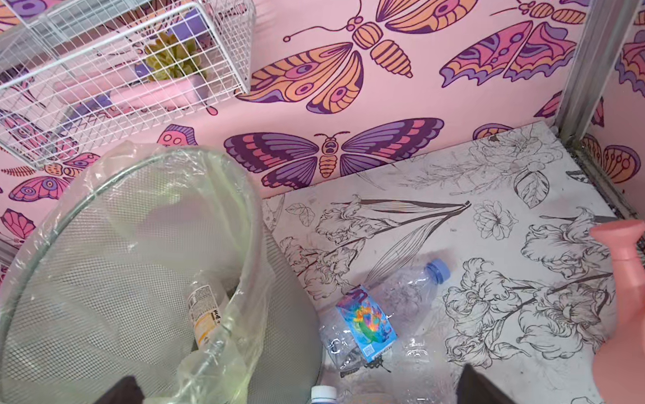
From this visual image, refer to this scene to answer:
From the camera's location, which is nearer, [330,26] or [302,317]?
[302,317]

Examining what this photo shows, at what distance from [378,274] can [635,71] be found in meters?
0.415

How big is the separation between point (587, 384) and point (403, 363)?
193mm

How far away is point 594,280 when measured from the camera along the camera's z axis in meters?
0.432

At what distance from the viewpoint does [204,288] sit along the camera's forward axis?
452 mm

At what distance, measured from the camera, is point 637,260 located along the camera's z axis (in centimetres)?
34.0

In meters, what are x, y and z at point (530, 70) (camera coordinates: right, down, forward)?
(0.313, -0.185, 0.525)

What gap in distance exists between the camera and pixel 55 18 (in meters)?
0.366

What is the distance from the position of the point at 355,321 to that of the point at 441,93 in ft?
1.173

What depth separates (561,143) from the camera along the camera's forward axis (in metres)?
0.597

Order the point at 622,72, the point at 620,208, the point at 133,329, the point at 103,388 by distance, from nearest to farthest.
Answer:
the point at 103,388
the point at 133,329
the point at 622,72
the point at 620,208

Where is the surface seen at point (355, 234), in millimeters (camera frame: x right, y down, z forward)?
(54, 52, 562)

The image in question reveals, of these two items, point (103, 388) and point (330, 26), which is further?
point (330, 26)

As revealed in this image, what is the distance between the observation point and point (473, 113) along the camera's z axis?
572 mm

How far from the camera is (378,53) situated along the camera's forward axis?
19.00 inches

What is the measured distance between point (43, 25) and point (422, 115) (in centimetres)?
53.9

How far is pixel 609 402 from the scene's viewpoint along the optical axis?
35.8 cm

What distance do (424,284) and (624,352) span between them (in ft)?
0.691

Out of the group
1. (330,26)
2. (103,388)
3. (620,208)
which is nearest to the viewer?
(103,388)

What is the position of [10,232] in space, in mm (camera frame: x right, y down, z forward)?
(-721, 66, 699)

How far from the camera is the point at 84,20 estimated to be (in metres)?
0.371

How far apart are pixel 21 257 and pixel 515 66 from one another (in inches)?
26.41

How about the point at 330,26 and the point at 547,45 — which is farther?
the point at 547,45
